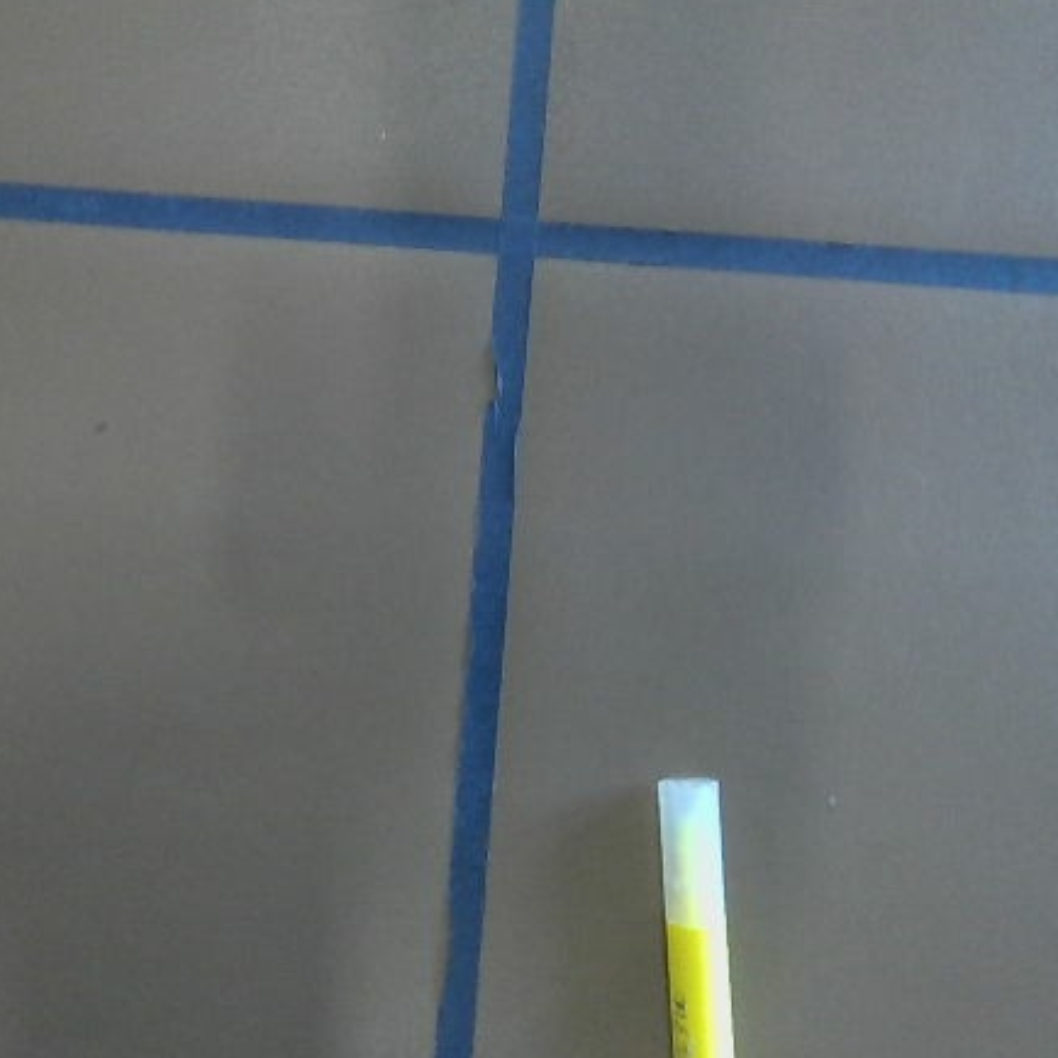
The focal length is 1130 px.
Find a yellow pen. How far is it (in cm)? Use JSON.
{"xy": [688, 800], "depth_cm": 30.0}
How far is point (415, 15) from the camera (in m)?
0.314
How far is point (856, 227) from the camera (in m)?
0.311
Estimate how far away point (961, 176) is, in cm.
31.1
